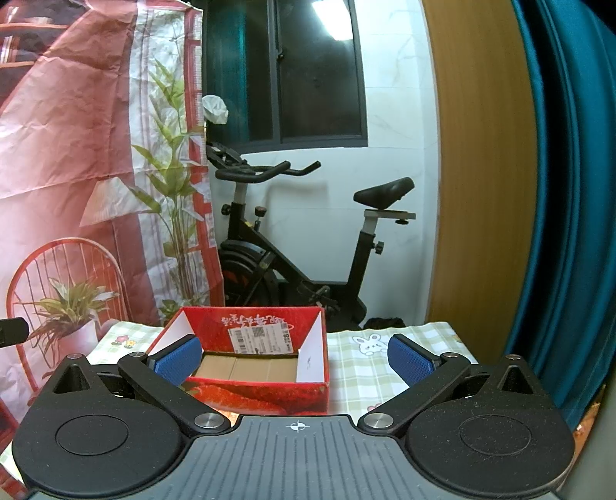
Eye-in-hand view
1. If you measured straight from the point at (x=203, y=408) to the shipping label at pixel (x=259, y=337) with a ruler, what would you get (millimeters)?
555 millimeters
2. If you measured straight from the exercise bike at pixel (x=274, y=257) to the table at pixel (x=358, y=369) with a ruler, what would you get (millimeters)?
805 millimeters
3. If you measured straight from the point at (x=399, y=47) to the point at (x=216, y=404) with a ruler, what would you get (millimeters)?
1534 millimeters
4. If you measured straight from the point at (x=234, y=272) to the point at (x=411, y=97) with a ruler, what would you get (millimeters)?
1202 millimeters
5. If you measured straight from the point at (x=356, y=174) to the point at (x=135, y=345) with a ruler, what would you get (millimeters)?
1180 millimeters
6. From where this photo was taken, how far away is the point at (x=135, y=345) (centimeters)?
65.8 centimeters
